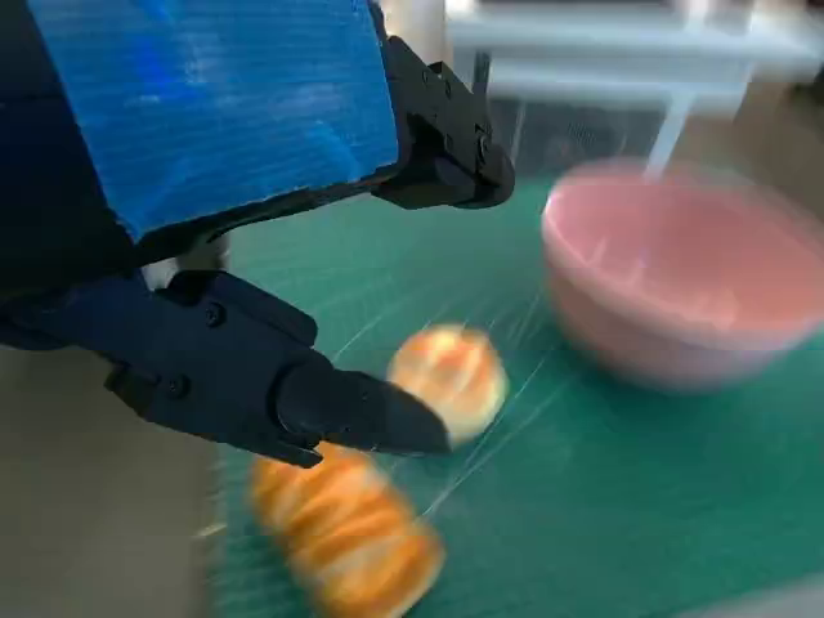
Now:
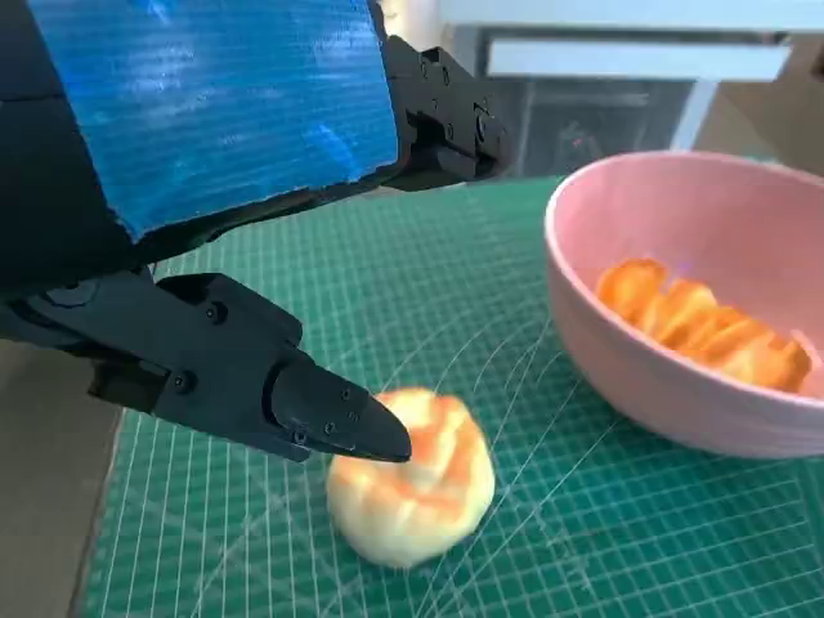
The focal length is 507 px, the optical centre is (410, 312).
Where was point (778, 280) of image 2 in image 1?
[708, 259]
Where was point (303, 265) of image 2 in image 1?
[344, 243]
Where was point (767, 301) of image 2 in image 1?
[701, 275]
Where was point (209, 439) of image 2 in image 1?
hidden
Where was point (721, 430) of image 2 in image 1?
[656, 351]
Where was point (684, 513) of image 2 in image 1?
[633, 418]
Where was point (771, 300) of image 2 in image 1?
[704, 274]
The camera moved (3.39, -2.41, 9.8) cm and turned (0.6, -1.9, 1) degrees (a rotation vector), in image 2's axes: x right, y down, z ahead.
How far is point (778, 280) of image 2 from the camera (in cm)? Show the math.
Same point in image 1: (708, 259)
Lens distortion: small
With the camera's turn undone = (708, 259) rotated by (-0.6, 1.9, -1) degrees = (730, 258)
Disparity in x = 730 - 778 = -48 px
Pixels from centre = 730 - 410 = 320 px
Depth = (focal length * move right - pixels from centre * move ahead) / disparity = (507 * 3.39 - 320 * 9.8) / (-48) = (1718.73 - 3136) / (-48) = -1417.27 / (-48) = 29.5 cm
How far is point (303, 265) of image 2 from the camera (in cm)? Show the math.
Same point in image 1: (344, 243)
Lens distortion: small
With the camera's turn undone = (344, 243) rotated by (-0.6, 1.9, -1) degrees = (360, 250)
Disparity in x = 360 - 303 = 57 px
Pixels from centre = 360 - 410 = -50 px
Depth = (focal length * move right - pixels from centre * move ahead) / disparity = (507 * 3.39 - (-50) * 9.8) / 57 = (1718.73 - (-490)) / 57 = 2208.73 / 57 = 38.7 cm
